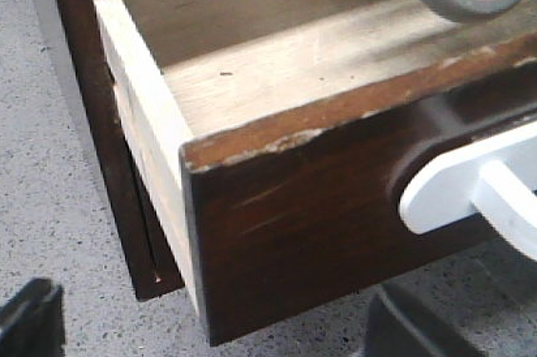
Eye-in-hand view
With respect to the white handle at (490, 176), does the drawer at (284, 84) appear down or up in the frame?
up
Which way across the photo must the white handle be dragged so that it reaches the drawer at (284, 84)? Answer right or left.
left
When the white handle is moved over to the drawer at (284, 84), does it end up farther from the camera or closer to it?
farther
